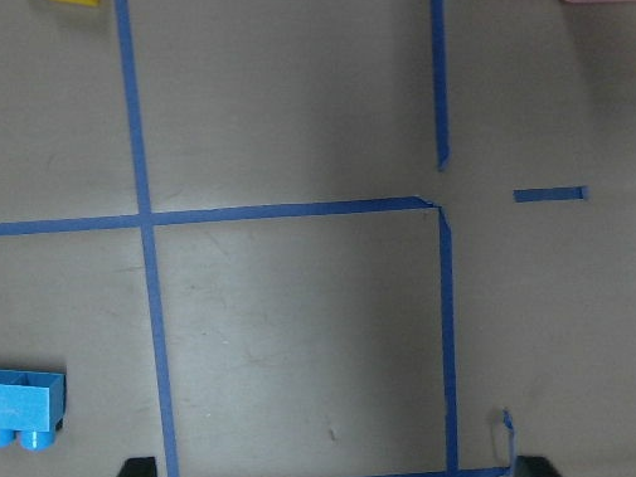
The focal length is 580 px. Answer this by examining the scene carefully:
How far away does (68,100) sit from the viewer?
45.3 cm

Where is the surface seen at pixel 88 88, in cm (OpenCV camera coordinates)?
(-17.9, -11.7, 45.3)

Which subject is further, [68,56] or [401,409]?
[401,409]

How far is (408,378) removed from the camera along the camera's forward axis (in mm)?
499

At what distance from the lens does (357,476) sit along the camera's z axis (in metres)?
0.507

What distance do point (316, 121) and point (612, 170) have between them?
244mm

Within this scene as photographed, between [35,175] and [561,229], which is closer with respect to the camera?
[35,175]

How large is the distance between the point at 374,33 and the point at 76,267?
0.995ft

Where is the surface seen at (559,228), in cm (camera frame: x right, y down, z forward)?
(19.9, -0.8, 49.1)

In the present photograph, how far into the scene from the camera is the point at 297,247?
47.9 centimetres

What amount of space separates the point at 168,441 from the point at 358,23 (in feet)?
1.241

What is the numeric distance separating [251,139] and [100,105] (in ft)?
0.397

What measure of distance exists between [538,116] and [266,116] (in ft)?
0.713

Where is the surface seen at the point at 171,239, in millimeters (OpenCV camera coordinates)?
(-119, 1, 472)

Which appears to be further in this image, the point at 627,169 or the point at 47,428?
the point at 627,169

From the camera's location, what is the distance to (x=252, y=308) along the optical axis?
0.483 meters

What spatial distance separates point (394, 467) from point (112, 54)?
41.5 cm

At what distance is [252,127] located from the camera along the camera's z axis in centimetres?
46.5

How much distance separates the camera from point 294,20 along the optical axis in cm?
45.7

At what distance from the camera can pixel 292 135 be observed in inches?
18.41

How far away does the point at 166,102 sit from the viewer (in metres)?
0.458
